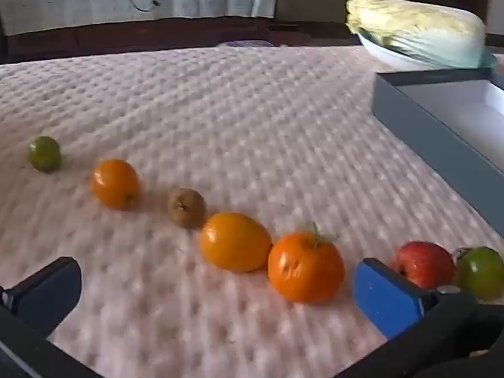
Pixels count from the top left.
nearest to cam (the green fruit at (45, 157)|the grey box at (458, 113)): the green fruit
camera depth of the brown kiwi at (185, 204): 26.0 cm
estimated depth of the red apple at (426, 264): 19.6 cm
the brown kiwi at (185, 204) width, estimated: 2.4 cm
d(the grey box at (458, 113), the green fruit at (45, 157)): 39.1 cm
